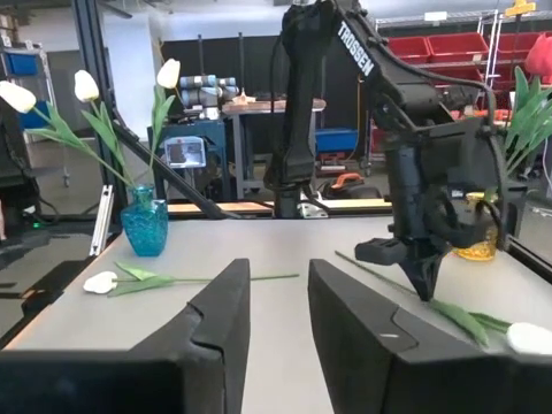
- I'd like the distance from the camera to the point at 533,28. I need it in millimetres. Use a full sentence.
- In camera coordinates, the point at 533,28 has a depth of 3786 mm.
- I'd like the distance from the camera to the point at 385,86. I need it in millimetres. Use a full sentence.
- In camera coordinates, the point at 385,86 has a depth of 455 mm.
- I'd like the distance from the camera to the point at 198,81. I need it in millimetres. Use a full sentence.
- In camera coordinates, the point at 198,81 has a depth of 2619 mm.
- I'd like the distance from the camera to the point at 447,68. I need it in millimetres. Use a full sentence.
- In camera coordinates, the point at 447,68 has a depth of 3696 mm.
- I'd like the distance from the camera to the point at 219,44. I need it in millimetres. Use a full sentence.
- In camera coordinates, the point at 219,44 has a depth of 3493 mm.
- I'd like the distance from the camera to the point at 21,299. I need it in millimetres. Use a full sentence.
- In camera coordinates, the point at 21,299 has a depth of 1997 mm.
